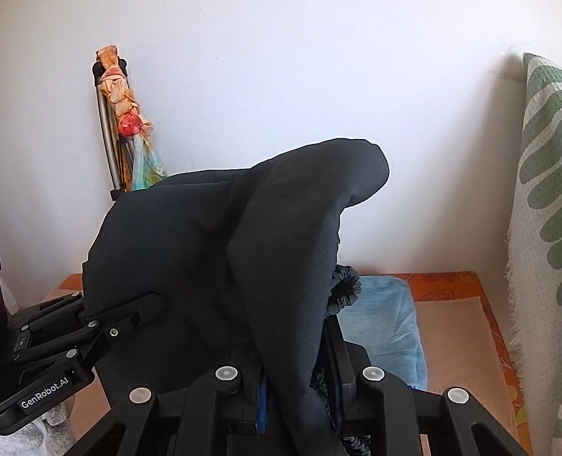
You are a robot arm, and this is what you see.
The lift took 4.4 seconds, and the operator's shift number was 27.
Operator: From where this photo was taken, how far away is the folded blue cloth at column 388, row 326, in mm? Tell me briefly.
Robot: It's about 359 mm away.
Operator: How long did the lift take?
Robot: The lift took 4.4 seconds.
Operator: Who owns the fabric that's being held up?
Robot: Can't tell from the photo
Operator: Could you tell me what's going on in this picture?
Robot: Black robotic grippers are holding up a piece of dark fabric in front of a pale wall, with a folded blue cloth behind it and a leaf-patterned fabric hanging on the right.
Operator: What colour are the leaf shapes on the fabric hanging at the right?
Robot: Green
